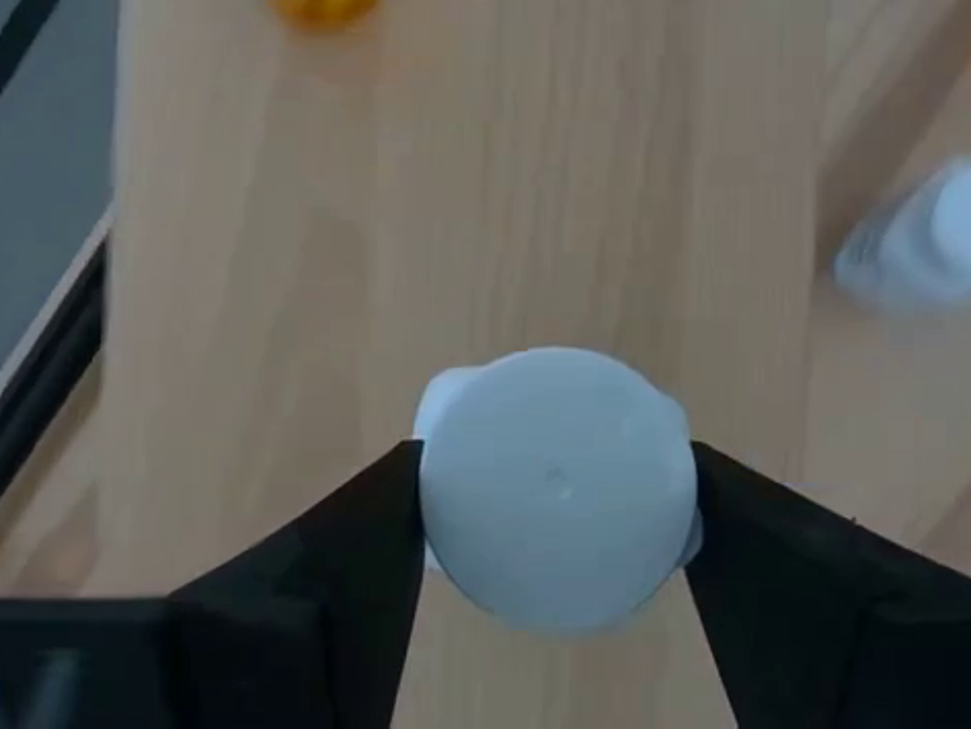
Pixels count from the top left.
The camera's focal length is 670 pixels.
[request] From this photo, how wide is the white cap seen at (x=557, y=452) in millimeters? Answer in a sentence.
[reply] I'd estimate 37 millimeters.
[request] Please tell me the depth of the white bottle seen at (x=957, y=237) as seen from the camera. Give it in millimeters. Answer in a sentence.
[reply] I'd say 222 millimeters.
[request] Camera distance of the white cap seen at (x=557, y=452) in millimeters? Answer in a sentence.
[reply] I'd say 89 millimeters.
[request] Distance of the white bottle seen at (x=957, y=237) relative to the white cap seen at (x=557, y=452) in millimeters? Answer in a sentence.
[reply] It comes to 206 millimeters.
